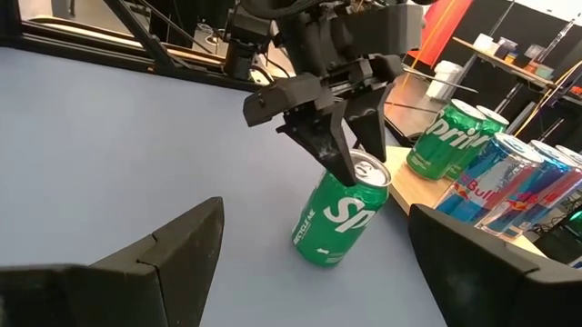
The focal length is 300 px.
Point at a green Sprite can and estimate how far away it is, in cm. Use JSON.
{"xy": [340, 209], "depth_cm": 26.8}
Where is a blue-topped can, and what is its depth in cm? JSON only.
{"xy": [556, 166], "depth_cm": 33.4}
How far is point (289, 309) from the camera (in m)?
0.26
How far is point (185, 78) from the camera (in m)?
0.56
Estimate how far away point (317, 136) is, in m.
0.24
